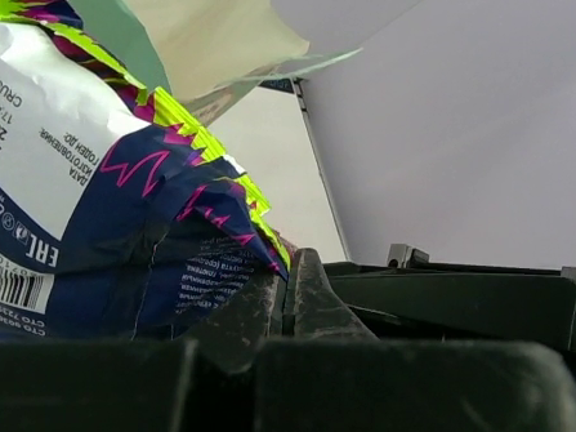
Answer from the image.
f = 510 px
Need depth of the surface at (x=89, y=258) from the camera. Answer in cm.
Approximately 13.8cm.
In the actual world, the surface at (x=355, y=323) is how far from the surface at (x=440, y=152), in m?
Approximately 0.756m.
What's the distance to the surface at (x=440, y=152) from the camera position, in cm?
Approximately 79.8cm.
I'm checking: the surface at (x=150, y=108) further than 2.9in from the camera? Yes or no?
Yes.
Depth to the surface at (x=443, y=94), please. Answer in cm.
Approximately 79.1cm.
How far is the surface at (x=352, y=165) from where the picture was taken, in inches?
Approximately 36.1in.
